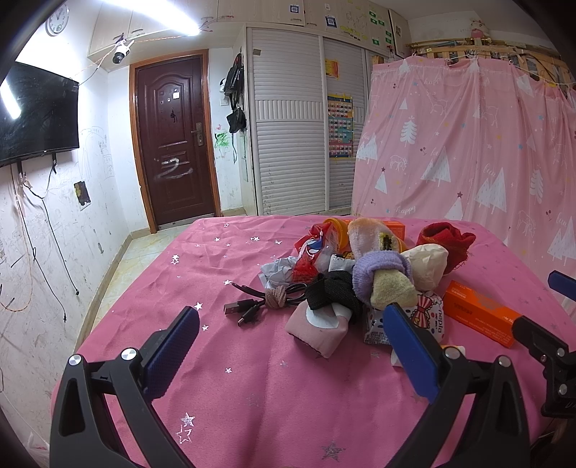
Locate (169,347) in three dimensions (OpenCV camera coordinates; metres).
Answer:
(-0.051, 0.043, 0.077)

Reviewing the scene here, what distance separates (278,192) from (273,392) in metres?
2.01

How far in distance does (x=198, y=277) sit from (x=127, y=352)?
0.18 metres

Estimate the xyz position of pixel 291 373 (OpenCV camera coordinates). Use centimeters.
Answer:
(0.1, 8.6, 13.1)

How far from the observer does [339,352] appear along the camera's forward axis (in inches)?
5.65

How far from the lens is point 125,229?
6.652 ft

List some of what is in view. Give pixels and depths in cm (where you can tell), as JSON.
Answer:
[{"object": "black fabric band", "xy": [331, 292]}, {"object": "crumpled cream paper ball", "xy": [427, 265], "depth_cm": 15.9}, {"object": "crumpled grey wrapper", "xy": [279, 272], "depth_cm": 20.6}, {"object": "pink pouch", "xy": [319, 326], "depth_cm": 13.8}, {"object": "black USB cable", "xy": [252, 306]}, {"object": "pink star-print tablecloth", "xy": [274, 396], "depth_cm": 11.5}]

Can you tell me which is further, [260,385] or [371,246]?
[371,246]

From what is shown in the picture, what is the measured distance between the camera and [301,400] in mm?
112

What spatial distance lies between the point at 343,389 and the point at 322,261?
0.11 metres

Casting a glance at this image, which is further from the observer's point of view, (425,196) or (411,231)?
(425,196)

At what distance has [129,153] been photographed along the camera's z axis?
1.78 m

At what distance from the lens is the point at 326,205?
2299mm

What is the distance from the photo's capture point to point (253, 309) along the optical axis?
7.05 inches

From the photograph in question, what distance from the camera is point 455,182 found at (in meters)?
0.94

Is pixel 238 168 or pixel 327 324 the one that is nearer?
pixel 327 324

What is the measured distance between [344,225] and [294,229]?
144 mm

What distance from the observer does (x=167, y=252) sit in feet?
0.95
